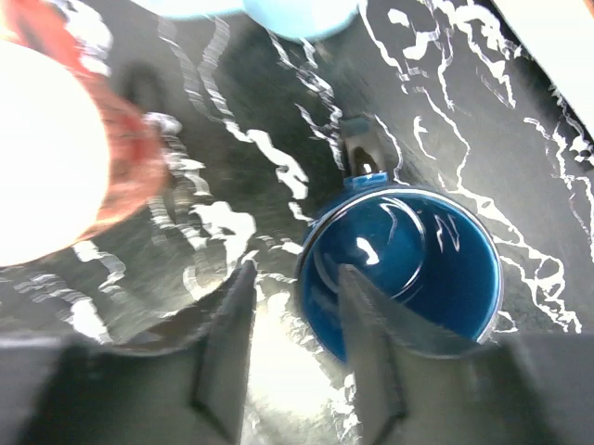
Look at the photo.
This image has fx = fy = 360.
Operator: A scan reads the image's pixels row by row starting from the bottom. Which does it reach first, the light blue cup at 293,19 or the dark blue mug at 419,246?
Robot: The dark blue mug
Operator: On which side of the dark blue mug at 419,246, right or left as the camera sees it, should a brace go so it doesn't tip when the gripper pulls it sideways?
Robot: Left
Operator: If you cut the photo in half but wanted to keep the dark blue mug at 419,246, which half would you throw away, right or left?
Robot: Left
